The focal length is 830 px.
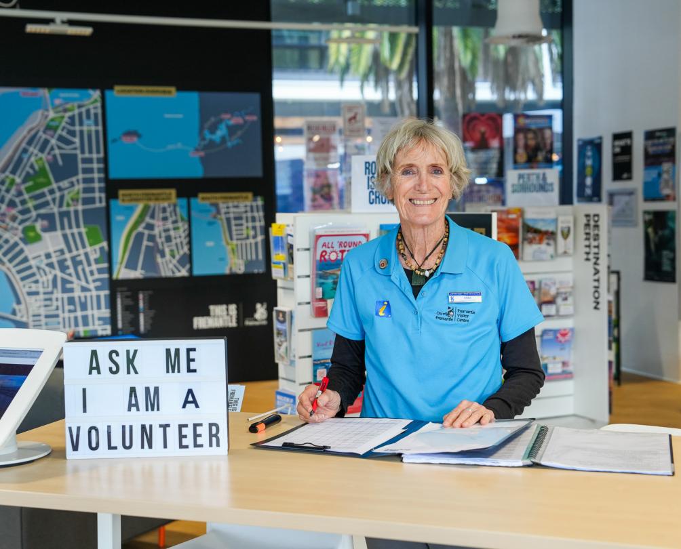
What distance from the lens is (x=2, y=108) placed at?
6.79m

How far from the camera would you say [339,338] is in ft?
8.11

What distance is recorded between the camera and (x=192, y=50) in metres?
7.25

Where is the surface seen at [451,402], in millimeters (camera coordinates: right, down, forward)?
(305, 351, 2285)

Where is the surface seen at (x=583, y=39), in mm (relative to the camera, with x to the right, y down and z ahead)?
(2396, -2316, 8195)

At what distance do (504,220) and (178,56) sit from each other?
10.8 ft

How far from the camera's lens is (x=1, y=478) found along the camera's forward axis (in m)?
1.84

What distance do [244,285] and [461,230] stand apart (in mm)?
5199

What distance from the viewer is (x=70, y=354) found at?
6.40 ft

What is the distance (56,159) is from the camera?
695 centimetres

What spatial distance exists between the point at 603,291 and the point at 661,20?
2.96m

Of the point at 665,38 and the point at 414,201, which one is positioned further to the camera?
the point at 665,38

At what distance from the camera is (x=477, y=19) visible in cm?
808

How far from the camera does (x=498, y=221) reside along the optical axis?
5727 mm

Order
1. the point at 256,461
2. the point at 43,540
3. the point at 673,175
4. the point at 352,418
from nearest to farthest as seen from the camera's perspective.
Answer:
1. the point at 256,461
2. the point at 352,418
3. the point at 43,540
4. the point at 673,175

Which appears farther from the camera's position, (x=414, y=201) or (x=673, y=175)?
(x=673, y=175)

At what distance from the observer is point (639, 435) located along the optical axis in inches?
79.4

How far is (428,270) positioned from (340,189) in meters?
5.56

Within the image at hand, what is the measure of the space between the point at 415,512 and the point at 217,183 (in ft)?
19.8

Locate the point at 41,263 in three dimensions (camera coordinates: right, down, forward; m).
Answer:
(-2.51, -0.09, 6.96)

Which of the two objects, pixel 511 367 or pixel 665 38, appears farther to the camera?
pixel 665 38

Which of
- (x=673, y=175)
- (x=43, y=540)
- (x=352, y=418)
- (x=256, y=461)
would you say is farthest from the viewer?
(x=673, y=175)

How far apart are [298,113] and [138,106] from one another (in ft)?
4.86
